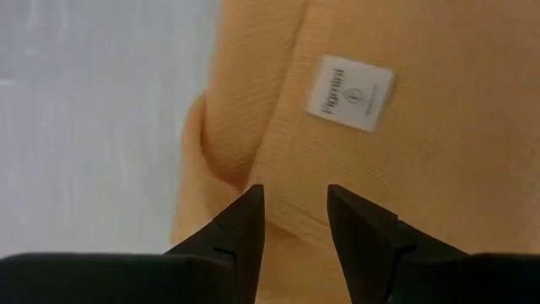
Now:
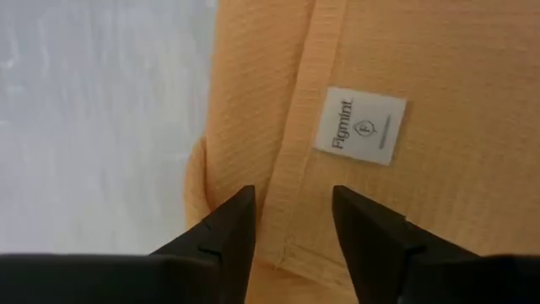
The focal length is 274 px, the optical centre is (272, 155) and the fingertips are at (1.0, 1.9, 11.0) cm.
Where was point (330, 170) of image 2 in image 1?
[318, 132]
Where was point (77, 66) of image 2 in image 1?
[91, 26]
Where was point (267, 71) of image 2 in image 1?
[268, 35]
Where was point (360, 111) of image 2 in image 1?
[350, 79]
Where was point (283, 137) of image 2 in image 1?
[278, 100]
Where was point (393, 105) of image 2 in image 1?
[380, 76]
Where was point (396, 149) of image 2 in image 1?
[379, 117]
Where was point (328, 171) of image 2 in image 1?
[316, 134]
